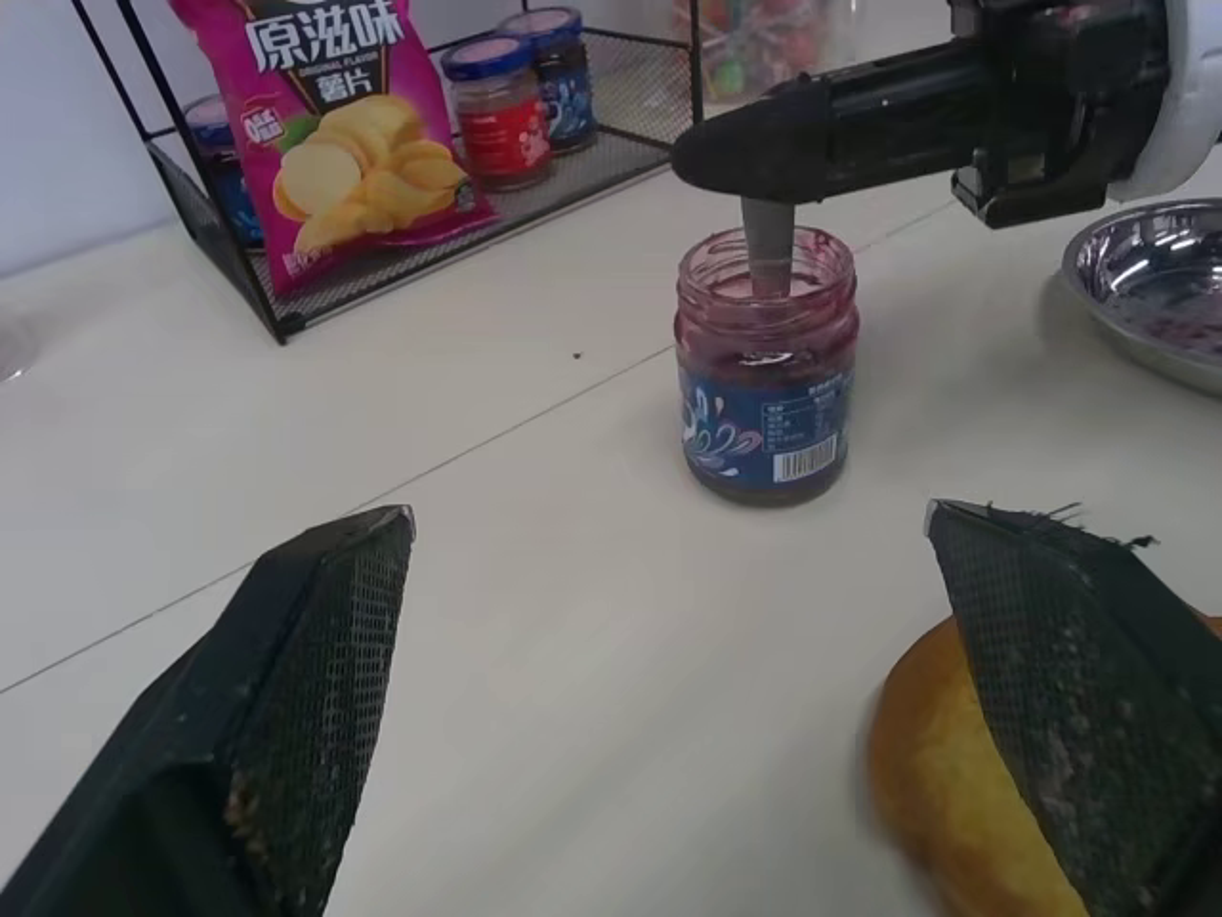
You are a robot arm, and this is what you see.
Prompt: What is the depth value of the metal bowl? Answer in mm.
Response: 320 mm

Prompt: How wide does the hand have to open to take the dark jam? Answer in mm.
Response: 53 mm

Prompt: distance from camera to the spoon? Answer in mm.
Response: 229 mm

Prompt: Estimate how far from the lens the open jam jar is. Answer in mm.
Response: 222 mm

Prompt: What is the longest dimension of the dark jam? Answer in mm.
Response: 81 mm

Prompt: What's the distance from my viewpoint to the dark jam? Answer in mm.
Response: 218 mm

